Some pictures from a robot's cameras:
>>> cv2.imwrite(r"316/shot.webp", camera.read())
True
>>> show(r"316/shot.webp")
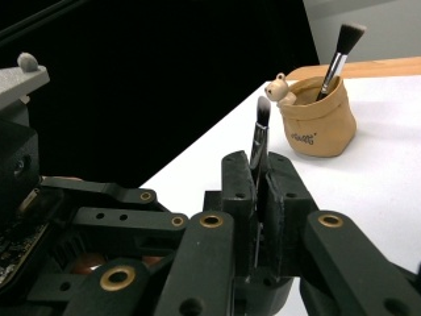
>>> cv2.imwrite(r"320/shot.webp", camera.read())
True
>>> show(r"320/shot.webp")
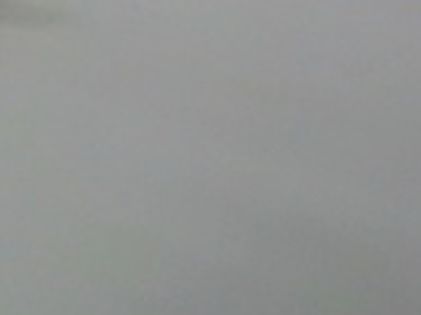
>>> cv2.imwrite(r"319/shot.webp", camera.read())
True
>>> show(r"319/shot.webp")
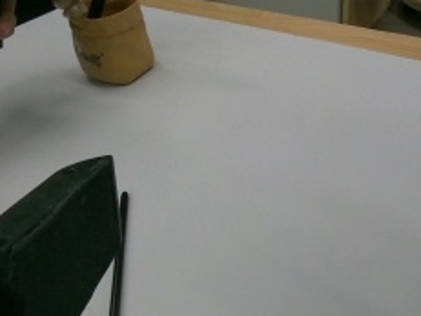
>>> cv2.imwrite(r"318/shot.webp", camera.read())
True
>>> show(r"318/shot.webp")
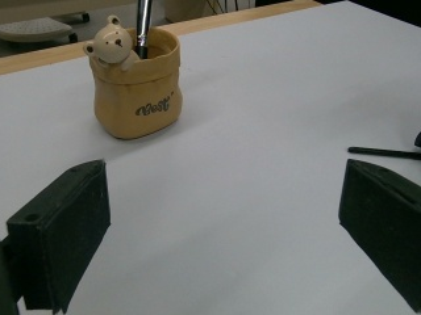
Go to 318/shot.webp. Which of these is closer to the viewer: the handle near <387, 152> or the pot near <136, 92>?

The pot, I think.

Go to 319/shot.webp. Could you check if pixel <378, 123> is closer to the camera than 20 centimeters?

No.

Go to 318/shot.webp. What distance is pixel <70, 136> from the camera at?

26.5 centimeters.

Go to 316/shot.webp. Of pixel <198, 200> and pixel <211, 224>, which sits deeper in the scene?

pixel <198, 200>

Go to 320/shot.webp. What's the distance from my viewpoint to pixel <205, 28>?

Estimated at 39.6 centimeters.

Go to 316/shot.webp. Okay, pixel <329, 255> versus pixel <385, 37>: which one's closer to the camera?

Closer: pixel <329, 255>

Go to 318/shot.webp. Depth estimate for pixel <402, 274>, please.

Around 7.5 centimeters.

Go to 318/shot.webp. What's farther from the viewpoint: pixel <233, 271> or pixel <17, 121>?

Pixel <17, 121> is farther.

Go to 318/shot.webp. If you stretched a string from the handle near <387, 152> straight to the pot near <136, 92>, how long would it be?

23.8 centimeters

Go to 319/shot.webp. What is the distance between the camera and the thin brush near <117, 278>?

It's 25.5 centimeters away.

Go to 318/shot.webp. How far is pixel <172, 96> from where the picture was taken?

Roughly 26.1 centimeters.

